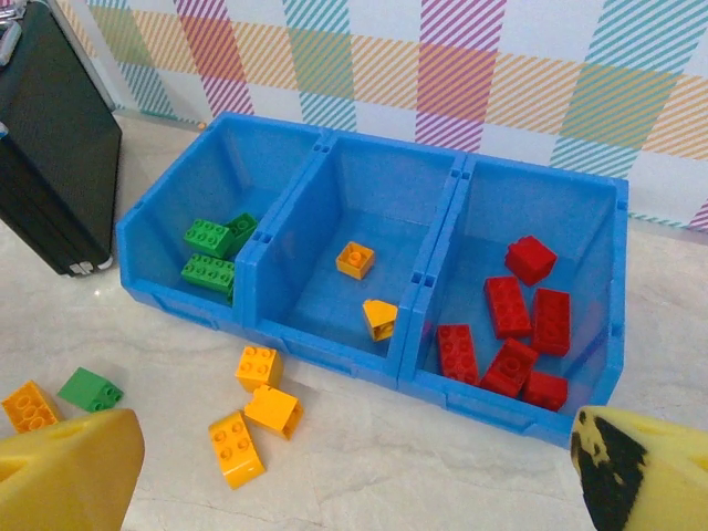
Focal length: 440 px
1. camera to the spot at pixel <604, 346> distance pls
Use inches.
about 12.4 inches
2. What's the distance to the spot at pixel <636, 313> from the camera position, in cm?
about 44.8 centimetres
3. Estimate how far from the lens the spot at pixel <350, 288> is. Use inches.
about 19.4 inches
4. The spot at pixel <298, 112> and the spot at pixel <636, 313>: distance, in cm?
about 50.8 centimetres
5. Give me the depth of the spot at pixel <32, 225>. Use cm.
about 45.2 centimetres
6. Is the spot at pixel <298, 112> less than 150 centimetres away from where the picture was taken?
yes
